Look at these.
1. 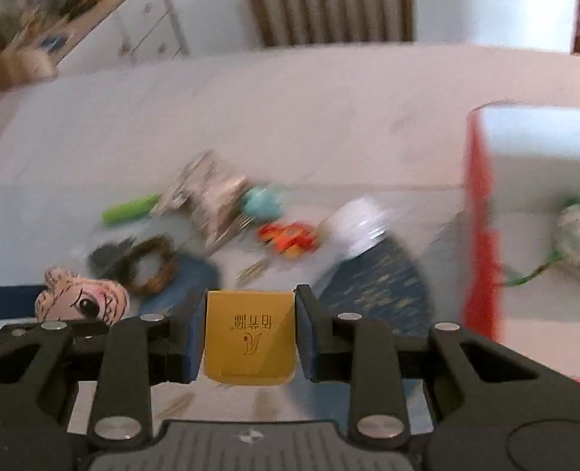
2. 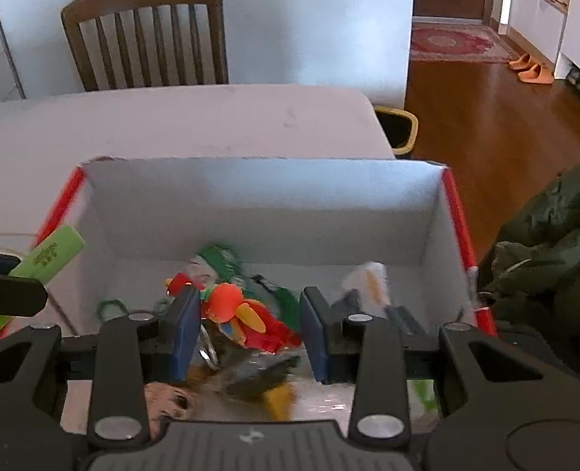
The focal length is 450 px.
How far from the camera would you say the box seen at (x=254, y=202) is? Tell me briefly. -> It's about 339 mm away.
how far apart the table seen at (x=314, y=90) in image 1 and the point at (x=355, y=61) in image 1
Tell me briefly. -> The distance is about 89 mm.
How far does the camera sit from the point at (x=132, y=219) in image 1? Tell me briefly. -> It's 456 mm away.
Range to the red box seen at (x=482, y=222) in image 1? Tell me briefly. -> Depth: 267 mm.
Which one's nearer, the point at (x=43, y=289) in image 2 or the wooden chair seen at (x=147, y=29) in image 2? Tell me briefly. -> Looks like the point at (x=43, y=289) in image 2.
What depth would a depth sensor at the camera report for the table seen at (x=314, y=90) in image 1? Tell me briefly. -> About 553 mm.
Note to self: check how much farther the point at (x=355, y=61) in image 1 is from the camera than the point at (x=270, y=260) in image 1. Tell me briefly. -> I'd say 194 mm.
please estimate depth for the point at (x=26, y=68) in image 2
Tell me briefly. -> Somewhere near 1218 mm.
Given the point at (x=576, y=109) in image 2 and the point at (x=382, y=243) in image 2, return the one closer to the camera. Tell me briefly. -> The point at (x=382, y=243) in image 2, it seems.
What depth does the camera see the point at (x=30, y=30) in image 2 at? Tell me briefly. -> Its depth is about 1127 mm.
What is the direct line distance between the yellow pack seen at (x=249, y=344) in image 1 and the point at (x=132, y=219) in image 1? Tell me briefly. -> About 369 mm.
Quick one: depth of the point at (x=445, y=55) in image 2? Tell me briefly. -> Maybe 2298 mm.
